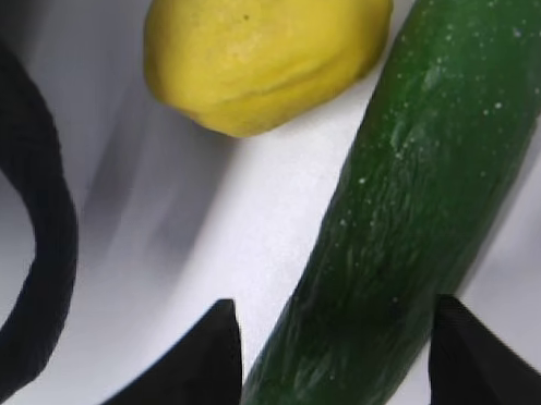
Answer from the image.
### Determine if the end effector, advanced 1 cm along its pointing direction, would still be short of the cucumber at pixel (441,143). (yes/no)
yes

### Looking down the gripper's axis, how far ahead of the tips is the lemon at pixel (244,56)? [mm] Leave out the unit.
35

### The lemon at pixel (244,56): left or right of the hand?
left

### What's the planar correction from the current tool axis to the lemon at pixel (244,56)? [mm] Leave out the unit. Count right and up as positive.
-20, 56

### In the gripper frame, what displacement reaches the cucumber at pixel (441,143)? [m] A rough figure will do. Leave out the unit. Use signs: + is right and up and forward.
0.03, 0.04, 0.02

